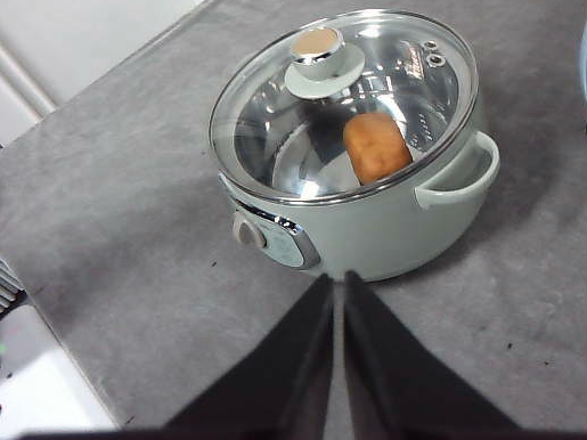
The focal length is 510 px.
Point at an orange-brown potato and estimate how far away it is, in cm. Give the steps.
Position in the image: (375, 146)
Edge pixels: (349, 156), (400, 133)
Apparent size = sqrt((400 - 349)^2 + (156 - 133)^2) = 56 px
True size ≈ 5.0 cm
Depth = focal length * true size / apparent size = 510 * 5.0 / 56 = 45.5 cm
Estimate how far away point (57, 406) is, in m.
0.479
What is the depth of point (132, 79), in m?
0.833
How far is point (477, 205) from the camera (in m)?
0.428
